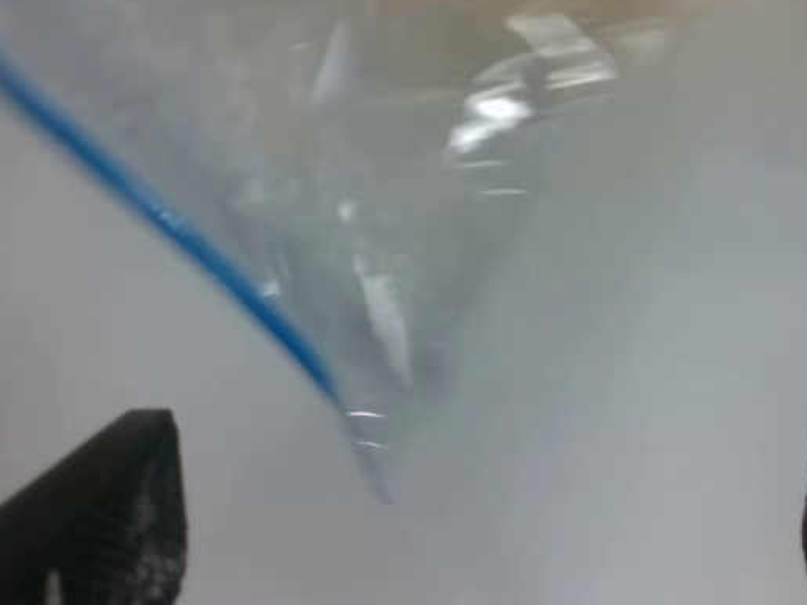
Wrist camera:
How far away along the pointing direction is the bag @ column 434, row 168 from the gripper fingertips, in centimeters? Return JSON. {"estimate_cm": 18.5}
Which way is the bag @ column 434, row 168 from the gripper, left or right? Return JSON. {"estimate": "left"}
